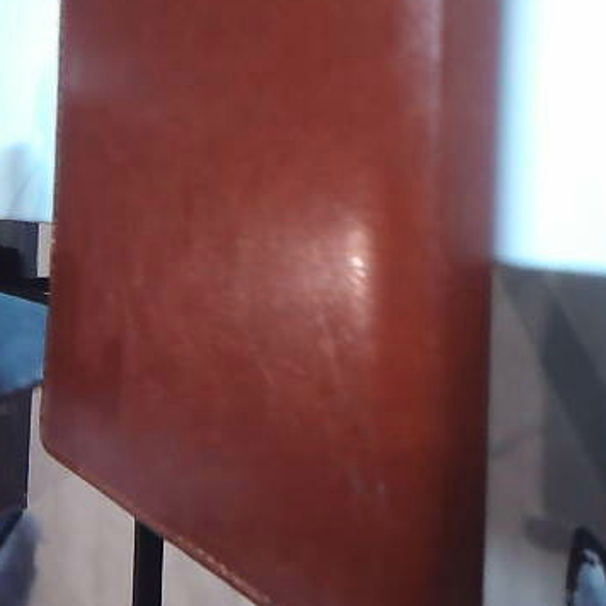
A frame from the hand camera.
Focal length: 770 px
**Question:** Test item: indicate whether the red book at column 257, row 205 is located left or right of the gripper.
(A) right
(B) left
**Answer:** B

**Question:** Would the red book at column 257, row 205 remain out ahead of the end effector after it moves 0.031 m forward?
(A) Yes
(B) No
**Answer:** A

